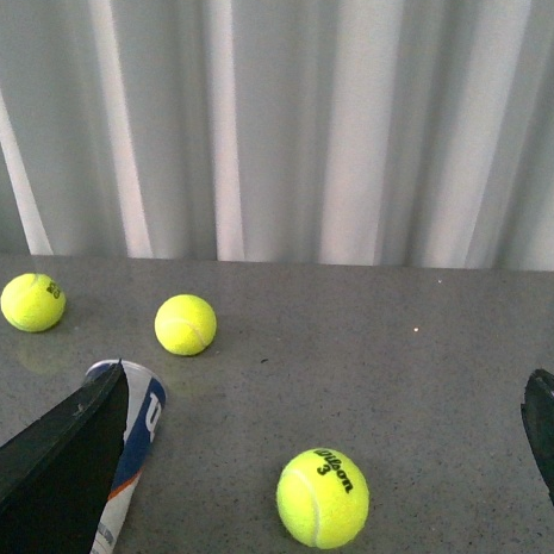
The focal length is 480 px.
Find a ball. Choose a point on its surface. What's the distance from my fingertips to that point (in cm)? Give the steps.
Where the fingertips would meet: at (316, 380), depth ≈ 10.0 cm
Ball: at (322, 497), depth ≈ 32.5 cm
Forward = object depth - fingertip depth = 32.5 - 10.0 = 22.5 cm
Right of the fingertips ≈ 2.2 cm
Down from the fingertips ≈ 13.1 cm
Straight-line distance = sqrt(forward^2 + right^2 + down^2) = sqrt(22.5^2 + 2.2^2 + 13.1^2) = 26.1 cm
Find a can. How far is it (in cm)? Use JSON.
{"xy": [137, 429], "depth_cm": 39.6}
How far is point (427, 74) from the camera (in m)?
0.609
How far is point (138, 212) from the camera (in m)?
0.701
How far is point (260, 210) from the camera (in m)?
0.693
